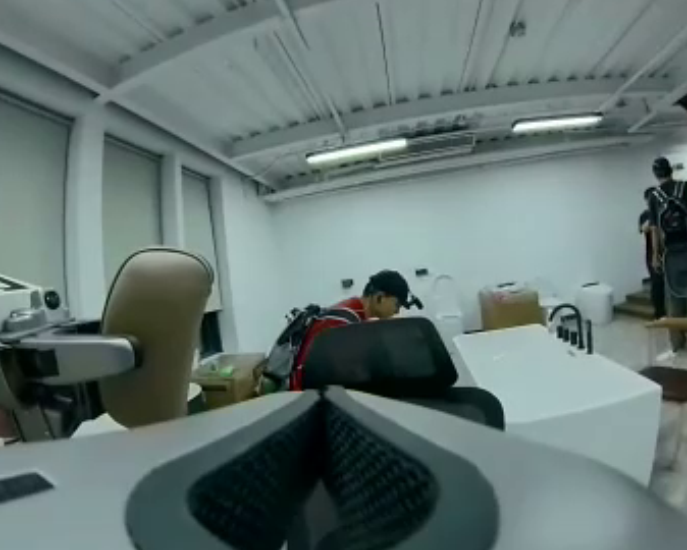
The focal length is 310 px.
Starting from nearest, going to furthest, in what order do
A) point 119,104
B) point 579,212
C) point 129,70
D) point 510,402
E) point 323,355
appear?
1. point 323,355
2. point 510,402
3. point 129,70
4. point 119,104
5. point 579,212

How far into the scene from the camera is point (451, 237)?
14.381 feet

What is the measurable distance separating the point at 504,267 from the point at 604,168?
231.4 centimetres

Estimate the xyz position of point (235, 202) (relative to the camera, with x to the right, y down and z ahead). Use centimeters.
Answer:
(-142.9, -94.2, 385.9)

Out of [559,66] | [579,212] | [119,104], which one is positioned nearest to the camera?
[119,104]

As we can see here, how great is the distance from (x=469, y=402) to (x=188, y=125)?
10.664 feet

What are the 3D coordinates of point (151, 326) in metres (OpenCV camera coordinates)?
(-0.138, 0.040, 0.203)

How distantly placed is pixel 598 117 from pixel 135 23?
4.56m

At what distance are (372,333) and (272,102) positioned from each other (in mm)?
2795

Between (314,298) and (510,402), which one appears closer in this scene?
(510,402)

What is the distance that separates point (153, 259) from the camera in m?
0.21

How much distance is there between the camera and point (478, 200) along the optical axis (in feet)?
14.02

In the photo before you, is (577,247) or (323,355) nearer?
(323,355)

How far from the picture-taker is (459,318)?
160.94 inches

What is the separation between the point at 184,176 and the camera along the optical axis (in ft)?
10.41

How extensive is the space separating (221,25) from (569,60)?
316.8 centimetres

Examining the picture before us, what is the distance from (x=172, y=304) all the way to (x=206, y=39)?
213.4cm

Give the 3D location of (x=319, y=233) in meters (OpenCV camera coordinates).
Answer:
(-0.378, -0.645, 4.731)

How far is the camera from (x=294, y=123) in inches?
126.90

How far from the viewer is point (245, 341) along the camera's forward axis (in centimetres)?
375.0

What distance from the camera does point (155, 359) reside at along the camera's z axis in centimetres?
20.3

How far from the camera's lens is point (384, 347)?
739 millimetres

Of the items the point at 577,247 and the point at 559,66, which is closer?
the point at 559,66
